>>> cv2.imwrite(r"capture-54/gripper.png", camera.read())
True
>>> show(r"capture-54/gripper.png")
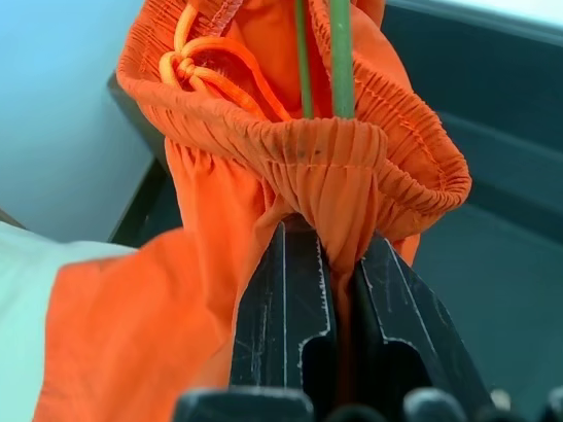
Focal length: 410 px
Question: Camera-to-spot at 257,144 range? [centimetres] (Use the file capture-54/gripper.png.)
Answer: Maybe 7.4 centimeters.

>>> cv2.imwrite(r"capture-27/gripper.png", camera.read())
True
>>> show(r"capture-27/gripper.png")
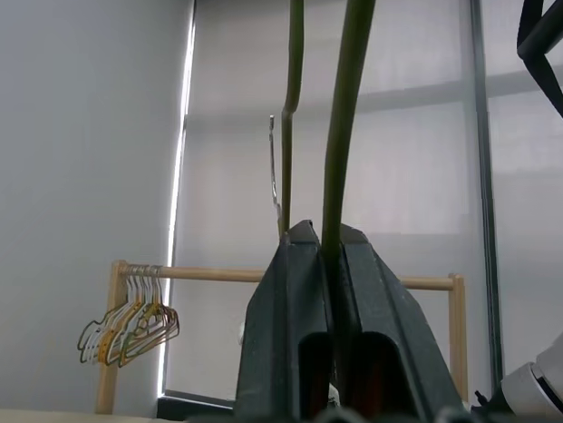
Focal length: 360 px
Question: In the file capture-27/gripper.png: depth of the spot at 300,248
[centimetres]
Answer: 7.5 centimeters, roughly.

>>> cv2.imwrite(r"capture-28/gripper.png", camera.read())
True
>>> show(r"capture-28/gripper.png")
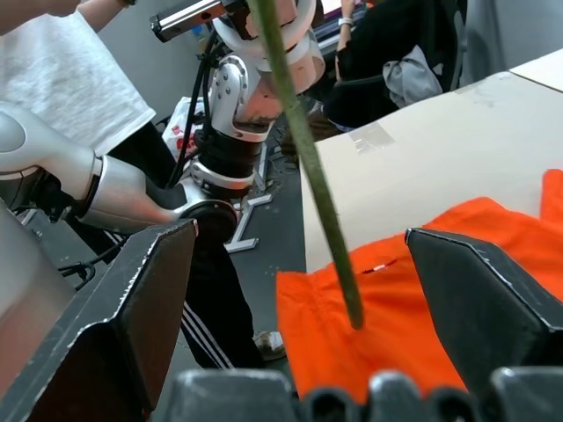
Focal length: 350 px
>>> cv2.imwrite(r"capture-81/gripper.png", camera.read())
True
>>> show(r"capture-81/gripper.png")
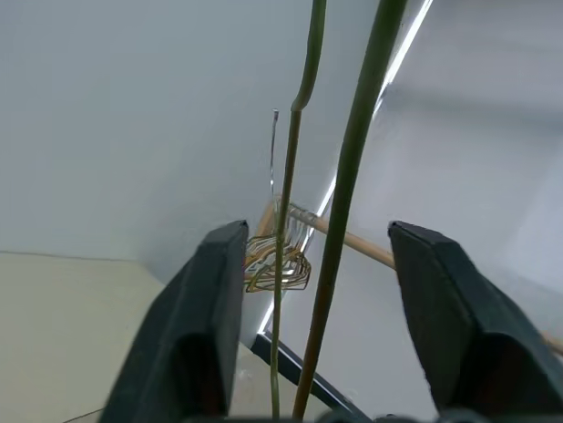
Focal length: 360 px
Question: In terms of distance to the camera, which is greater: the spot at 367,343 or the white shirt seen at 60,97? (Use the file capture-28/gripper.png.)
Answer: I'd go with the white shirt seen at 60,97.

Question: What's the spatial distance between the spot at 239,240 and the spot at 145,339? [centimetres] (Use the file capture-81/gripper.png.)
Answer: Best guess: 3.1 centimeters.

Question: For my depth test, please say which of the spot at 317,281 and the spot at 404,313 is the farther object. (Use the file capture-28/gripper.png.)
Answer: The spot at 317,281 is farther.

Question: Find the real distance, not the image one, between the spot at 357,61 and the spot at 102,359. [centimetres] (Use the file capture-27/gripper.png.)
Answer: ~80.1 centimeters

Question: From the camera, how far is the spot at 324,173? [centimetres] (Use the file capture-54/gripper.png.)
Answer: About 6.6 centimeters.

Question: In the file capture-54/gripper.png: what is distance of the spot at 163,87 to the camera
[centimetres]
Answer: Looks like 11.2 centimeters.

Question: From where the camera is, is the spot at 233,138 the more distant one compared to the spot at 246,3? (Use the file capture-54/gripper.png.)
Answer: nope

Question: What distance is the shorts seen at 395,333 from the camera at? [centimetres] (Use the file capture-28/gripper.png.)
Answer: The shorts seen at 395,333 sit about 26.5 centimeters away.

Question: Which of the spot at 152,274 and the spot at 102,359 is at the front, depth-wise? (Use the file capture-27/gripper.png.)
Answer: The spot at 102,359 is nearer the lens.

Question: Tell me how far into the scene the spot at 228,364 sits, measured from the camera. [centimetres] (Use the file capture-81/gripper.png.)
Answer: 7.3 centimeters from the camera.

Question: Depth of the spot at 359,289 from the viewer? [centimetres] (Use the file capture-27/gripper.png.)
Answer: Its depth is about 6.6 centimeters.

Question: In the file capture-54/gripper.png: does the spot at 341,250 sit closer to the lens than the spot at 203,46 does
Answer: yep

